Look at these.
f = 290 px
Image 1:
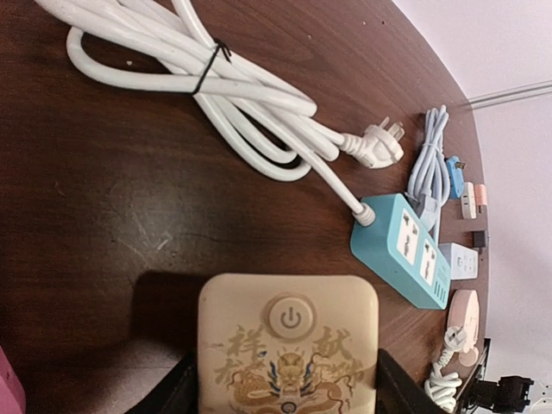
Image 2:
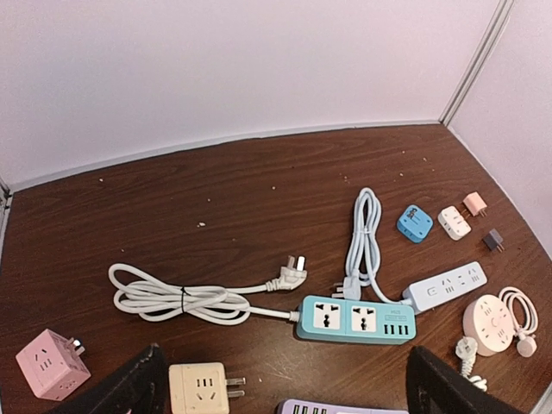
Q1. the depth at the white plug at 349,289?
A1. 36.2 cm.

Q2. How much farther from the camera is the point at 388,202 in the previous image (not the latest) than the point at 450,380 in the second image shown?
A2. 13.3 cm.

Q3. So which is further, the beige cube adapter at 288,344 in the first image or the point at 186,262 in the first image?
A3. The point at 186,262 in the first image.

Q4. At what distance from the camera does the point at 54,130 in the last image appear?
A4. 38.6 cm.

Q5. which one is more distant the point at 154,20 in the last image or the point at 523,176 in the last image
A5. The point at 523,176 in the last image.

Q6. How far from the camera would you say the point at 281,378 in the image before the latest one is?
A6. 7.5 cm.

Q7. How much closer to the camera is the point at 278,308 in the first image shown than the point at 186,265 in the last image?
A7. 30.2 cm.

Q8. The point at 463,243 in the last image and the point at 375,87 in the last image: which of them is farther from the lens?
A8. The point at 375,87 in the last image.

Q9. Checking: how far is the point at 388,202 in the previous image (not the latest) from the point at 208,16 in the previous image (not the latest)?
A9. 16.9 cm.

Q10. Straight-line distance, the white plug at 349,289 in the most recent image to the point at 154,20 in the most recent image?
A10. 47.5 cm.

